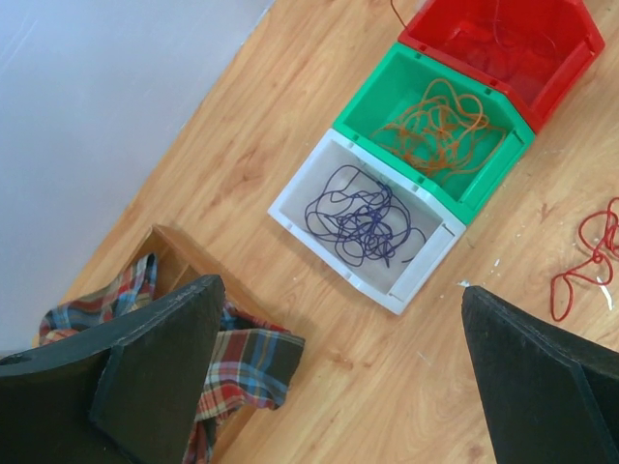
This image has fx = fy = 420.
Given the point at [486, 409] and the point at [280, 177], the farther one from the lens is the point at [280, 177].
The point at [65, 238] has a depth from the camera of 0.635 m.
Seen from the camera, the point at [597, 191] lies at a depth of 0.415 m.
